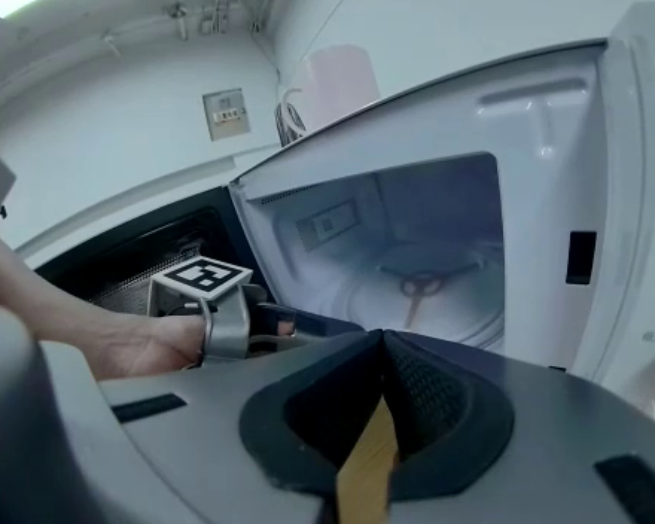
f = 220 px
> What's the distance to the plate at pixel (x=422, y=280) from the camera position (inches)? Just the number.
11.6
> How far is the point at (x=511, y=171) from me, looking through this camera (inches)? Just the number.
2.2
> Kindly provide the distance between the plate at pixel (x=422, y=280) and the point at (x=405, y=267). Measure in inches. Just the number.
1.8
